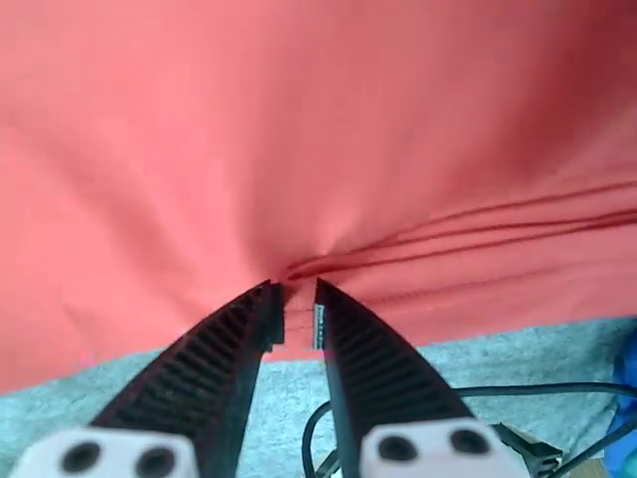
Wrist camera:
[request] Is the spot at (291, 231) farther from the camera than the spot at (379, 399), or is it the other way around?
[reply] spot at (291, 231)
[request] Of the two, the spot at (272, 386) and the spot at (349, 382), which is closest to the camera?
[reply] spot at (349, 382)
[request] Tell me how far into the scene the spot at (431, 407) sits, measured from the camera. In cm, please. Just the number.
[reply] 8.6
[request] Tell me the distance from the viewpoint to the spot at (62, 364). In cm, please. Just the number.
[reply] 16.2
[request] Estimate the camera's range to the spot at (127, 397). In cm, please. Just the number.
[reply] 8.7
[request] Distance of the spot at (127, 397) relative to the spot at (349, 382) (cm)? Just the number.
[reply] 4.3
